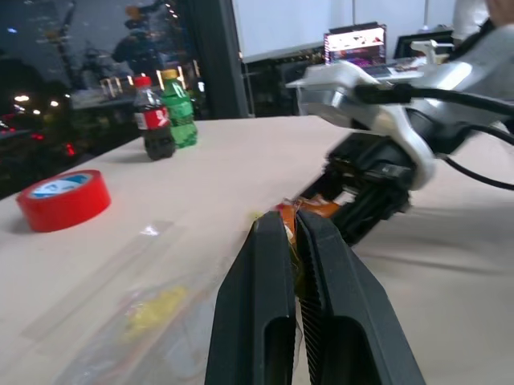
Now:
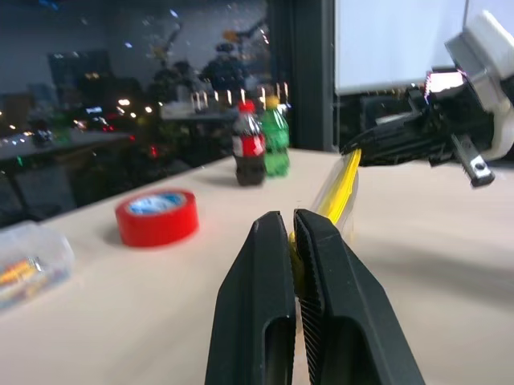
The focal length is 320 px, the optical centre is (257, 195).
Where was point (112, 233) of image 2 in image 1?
[19, 223]
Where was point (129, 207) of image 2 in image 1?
[32, 193]
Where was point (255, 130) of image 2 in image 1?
[156, 103]
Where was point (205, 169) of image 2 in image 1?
[114, 150]
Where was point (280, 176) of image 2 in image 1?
[190, 145]
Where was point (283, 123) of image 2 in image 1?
[183, 93]
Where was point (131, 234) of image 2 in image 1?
[37, 220]
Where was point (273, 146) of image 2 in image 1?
[177, 116]
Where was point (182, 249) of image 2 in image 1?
[93, 223]
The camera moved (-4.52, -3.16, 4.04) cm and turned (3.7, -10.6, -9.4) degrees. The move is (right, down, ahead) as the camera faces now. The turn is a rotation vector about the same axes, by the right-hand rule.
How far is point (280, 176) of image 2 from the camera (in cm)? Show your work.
Match in image 1: (190, 145)
Lens distortion: small
Without the rotation = (190, 145) rotated by (-3.7, 10.6, 9.4) degrees = (257, 162)
Shift in x = 257 - 280 = -23 px
Pixels from centre = 257 - 257 = 0 px
Depth = (focal length * move right - pixels from centre * move ahead) / shift = (320 * (-4.52) - 0 * 4.04) / (-23) = (-1446.4 - 0) / (-23) = -1446.4 / (-23) = 62.9 cm
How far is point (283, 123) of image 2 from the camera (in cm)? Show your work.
Match in image 1: (183, 93)
Lens distortion: small
Without the rotation = (183, 93) rotated by (-3.7, 10.6, 9.4) degrees = (259, 112)
Shift in x = 259 - 283 = -24 px
Pixels from centre = 259 - 257 = 2 px
Depth = (focal length * move right - pixels from centre * move ahead) / shift = (320 * (-4.52) - 2 * 4.04) / (-24) = (-1446.4 - 8.08) / (-24) = -1454.48 / (-24) = 60.6 cm
